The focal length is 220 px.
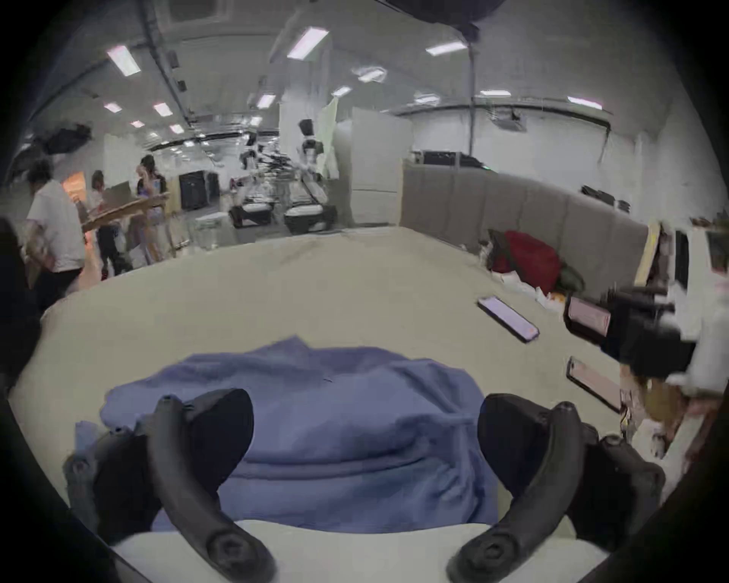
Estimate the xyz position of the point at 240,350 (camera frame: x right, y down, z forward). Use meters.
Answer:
(-0.195, 0.091, 0.295)

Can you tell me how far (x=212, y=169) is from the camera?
5020mm

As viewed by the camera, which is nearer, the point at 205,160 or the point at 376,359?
the point at 376,359

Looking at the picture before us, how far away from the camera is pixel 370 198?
2.968 meters

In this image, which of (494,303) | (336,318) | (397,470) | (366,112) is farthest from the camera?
(366,112)

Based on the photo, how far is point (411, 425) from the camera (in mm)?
195

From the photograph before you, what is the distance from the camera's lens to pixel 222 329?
329mm

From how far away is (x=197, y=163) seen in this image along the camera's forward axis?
4635 millimetres

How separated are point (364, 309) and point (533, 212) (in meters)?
0.669

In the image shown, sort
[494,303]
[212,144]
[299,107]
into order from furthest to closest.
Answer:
[212,144] → [299,107] → [494,303]

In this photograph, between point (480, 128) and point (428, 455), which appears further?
point (480, 128)

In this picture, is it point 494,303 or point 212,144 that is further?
point 212,144

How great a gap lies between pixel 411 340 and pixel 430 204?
79.3cm

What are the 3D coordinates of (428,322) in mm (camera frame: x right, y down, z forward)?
(122, 58, 399)

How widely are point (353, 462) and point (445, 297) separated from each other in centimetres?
40.8

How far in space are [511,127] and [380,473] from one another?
7.312 meters

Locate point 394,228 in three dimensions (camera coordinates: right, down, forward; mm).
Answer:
(149, -325, 1067)

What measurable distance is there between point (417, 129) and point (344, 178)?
545.7 centimetres

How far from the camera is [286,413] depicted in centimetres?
20.8

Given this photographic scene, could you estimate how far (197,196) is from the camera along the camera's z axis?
16.698 feet

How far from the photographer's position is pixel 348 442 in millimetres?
181

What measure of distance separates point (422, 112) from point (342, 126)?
5.226m

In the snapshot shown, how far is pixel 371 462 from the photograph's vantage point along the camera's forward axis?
0.559 ft
